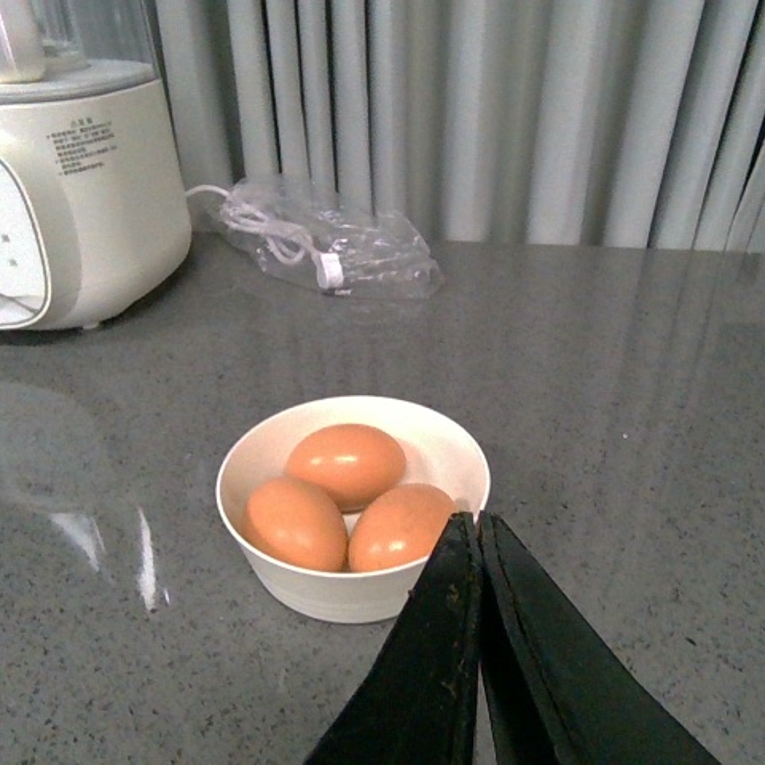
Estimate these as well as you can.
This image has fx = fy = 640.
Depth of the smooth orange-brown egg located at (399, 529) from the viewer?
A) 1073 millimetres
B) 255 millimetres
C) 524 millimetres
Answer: B)
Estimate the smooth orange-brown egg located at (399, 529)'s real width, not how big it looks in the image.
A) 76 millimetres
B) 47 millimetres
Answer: B)
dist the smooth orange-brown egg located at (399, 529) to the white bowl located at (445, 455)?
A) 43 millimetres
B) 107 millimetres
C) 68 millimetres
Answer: C)
